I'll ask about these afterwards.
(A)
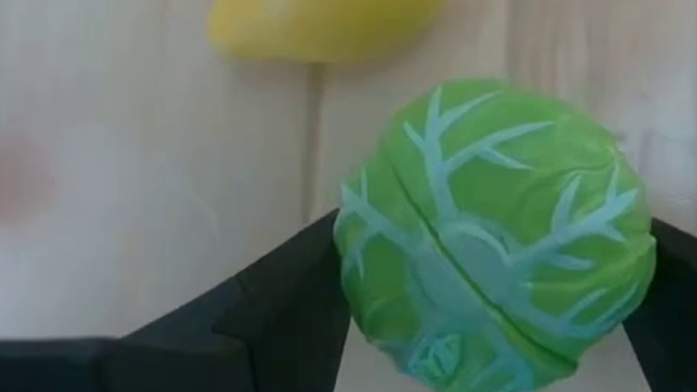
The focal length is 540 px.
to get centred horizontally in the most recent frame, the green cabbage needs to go left.
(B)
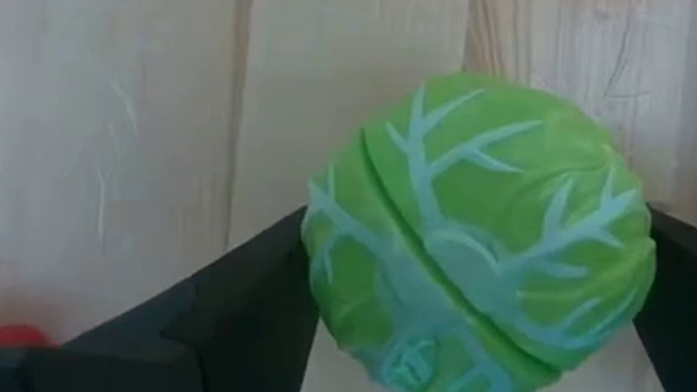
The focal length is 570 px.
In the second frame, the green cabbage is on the right.
